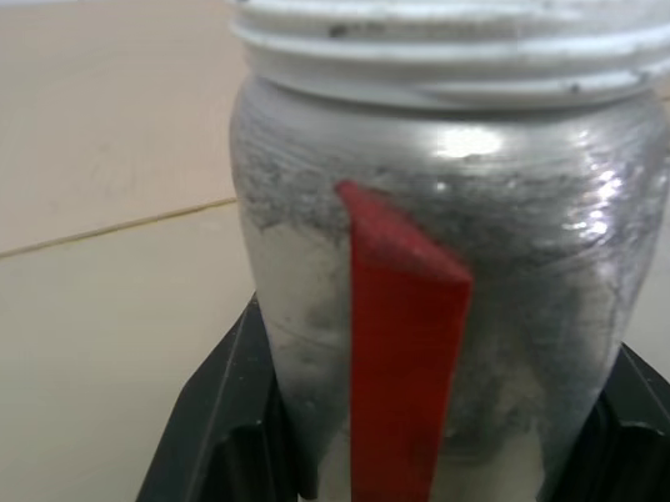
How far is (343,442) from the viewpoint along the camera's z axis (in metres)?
0.06

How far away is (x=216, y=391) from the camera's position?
0.208ft

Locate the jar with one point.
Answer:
[483,209]

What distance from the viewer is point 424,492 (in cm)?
6.0

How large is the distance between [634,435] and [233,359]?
52 mm

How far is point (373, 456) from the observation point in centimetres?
5.8

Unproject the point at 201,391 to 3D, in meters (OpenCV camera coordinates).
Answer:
(-0.017, 0.018, 0.064)

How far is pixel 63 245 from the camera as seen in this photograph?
0.599 ft

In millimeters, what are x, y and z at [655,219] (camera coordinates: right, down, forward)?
(40, -4, 59)

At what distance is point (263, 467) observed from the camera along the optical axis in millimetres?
61

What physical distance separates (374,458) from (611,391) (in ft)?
0.10

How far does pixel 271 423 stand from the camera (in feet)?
0.20

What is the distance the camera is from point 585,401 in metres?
0.06
